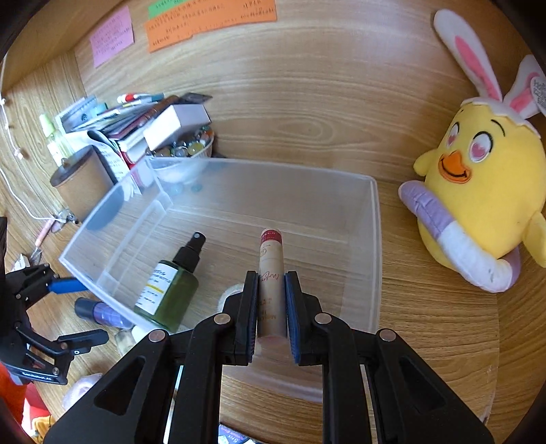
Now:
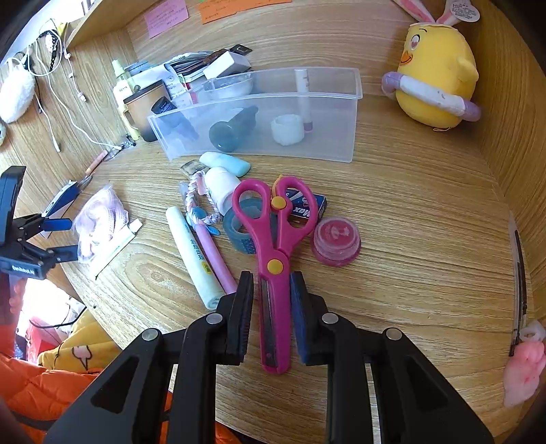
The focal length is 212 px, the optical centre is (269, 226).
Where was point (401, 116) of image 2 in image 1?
[416, 240]
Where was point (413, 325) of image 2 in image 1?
out of view
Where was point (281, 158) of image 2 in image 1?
hidden
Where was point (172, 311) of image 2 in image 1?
out of view
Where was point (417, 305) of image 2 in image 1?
out of view
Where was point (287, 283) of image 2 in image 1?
on the gripper
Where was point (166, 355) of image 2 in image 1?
on the gripper
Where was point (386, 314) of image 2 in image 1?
out of view
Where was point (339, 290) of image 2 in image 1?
out of view
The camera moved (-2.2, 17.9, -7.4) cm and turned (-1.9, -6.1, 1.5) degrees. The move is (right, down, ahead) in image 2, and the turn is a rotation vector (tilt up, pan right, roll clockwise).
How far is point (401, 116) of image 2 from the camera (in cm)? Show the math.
Match in image 1: (416, 240)
Lens distortion: too large to triangulate
Depth by eye ≈ 25.2 cm
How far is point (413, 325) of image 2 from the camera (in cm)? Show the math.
Match in image 1: out of view, so can't triangulate
Depth by eye ≈ 9.4 cm
